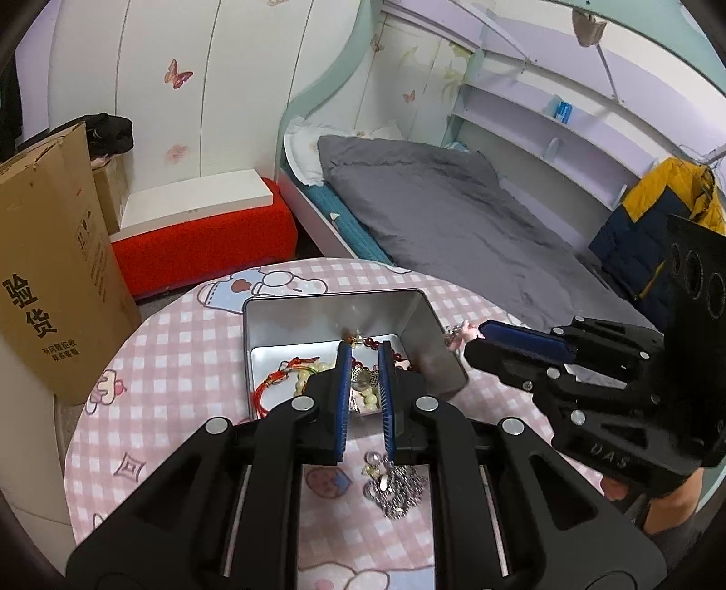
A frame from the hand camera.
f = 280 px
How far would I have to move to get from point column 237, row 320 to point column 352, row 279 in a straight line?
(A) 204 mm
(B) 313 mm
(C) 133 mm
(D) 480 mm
C
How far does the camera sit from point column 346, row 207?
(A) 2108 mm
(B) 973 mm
B
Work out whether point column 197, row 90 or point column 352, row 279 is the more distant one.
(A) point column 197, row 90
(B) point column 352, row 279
A
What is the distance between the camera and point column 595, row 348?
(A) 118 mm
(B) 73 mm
A
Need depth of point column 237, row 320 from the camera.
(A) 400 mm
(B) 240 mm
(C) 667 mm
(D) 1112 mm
B
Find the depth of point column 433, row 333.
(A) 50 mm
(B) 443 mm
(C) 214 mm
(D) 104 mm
C
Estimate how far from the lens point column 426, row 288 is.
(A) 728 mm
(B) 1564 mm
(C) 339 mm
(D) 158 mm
C
